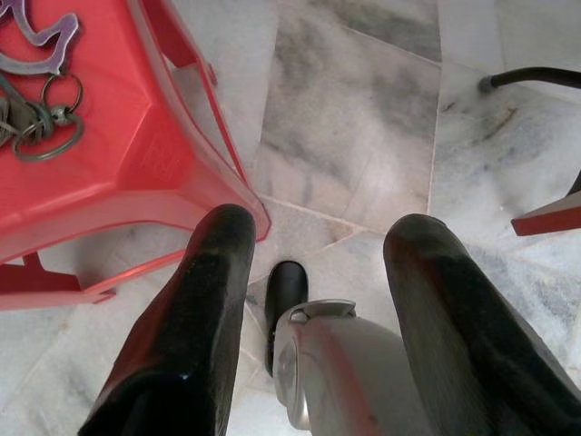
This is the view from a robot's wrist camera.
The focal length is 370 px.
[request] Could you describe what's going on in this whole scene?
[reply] Two dark gripper fingers point toward a pale, marble-patterned tiled floor, with a rounded silvery-white object and a black rounded piece between them. On the left is a red plastic stool with a bunch of keys and a purple metallic piece on top. Parts of other items, including a thin dark leg, show at the right edge.
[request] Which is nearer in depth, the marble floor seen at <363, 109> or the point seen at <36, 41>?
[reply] point seen at <36, 41>
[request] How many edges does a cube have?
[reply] Twelve edges
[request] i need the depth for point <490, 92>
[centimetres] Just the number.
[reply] 69.8
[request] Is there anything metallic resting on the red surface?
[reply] Yes, there are metallic items resting on it.
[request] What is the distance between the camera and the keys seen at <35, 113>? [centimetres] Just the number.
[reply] 18.7
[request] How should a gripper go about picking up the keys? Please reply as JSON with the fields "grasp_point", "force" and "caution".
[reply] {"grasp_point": "the metal ring", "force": "gentle but firm", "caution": "lift slowly, since the attached pieces may swing or slide off the stool"}
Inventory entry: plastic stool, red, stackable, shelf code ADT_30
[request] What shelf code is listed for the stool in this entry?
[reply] ADT_30
